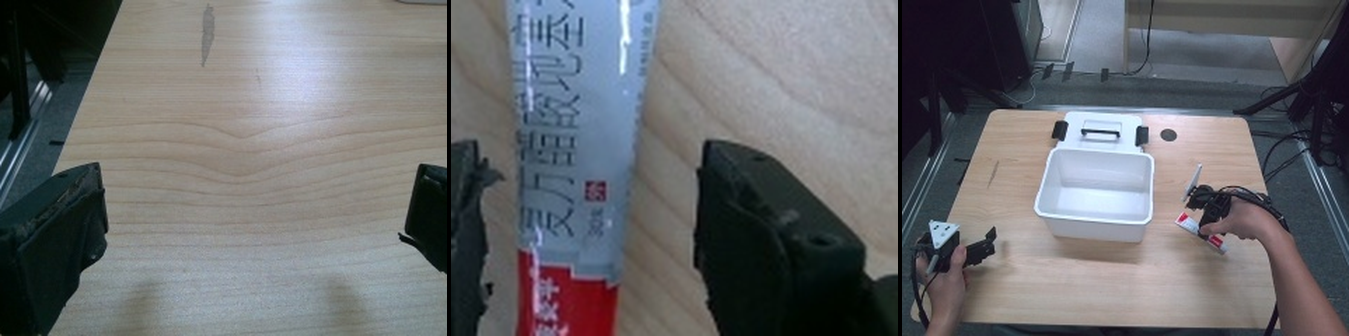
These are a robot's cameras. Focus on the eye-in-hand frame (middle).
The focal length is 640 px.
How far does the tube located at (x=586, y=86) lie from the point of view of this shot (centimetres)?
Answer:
8.8 cm
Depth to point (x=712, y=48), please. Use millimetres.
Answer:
121 mm
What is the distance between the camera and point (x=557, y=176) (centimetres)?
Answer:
9.2 cm
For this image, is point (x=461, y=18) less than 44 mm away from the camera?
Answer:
no
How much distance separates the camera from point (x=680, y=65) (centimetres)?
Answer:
12.1 cm
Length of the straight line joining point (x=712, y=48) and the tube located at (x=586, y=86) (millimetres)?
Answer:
39 mm
